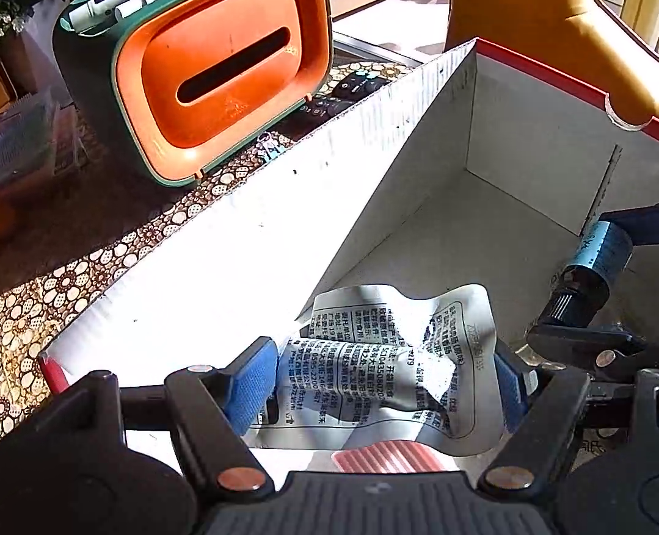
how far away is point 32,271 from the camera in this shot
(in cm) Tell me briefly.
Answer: The camera sees point 32,271 at a depth of 31.0 cm.
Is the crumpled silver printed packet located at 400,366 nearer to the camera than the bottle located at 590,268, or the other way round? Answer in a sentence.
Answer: In this photo, of the bottle located at 590,268 and the crumpled silver printed packet located at 400,366, the one closer to the camera is the crumpled silver printed packet.
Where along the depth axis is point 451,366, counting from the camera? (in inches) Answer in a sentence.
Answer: The estimated depth of point 451,366 from the camera is 5.2 in.
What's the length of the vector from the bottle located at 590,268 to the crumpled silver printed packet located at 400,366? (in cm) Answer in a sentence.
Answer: The segment joining the bottle located at 590,268 and the crumpled silver printed packet located at 400,366 has a length of 9.5 cm.
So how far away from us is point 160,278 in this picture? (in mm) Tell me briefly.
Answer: From the lens, point 160,278 is about 170 mm away.
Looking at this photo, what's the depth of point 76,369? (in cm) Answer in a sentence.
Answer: In this image, the depth of point 76,369 is roughly 15.2 cm.
